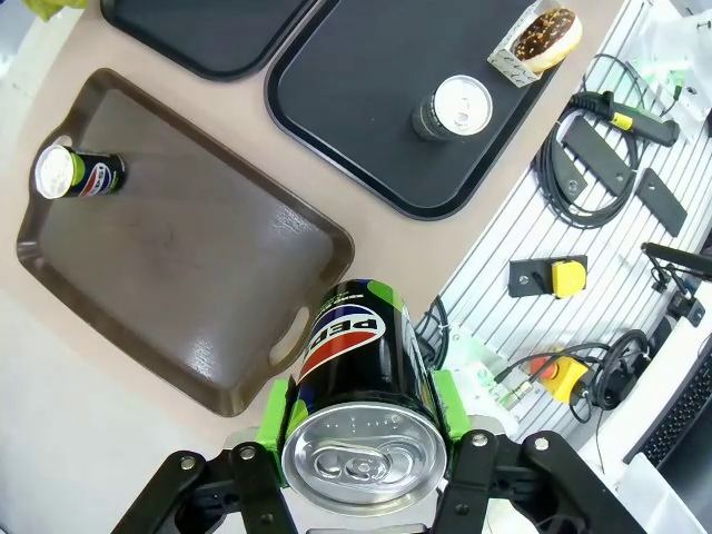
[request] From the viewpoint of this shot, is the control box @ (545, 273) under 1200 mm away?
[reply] Yes.
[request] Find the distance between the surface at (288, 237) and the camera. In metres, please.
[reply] 0.448 m.
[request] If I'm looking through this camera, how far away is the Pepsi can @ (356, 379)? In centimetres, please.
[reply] 13.1 cm.
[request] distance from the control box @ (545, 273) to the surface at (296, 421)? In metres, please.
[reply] 0.604 m.
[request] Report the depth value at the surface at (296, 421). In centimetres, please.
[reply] 12.5 cm.
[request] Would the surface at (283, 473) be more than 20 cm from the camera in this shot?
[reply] No.
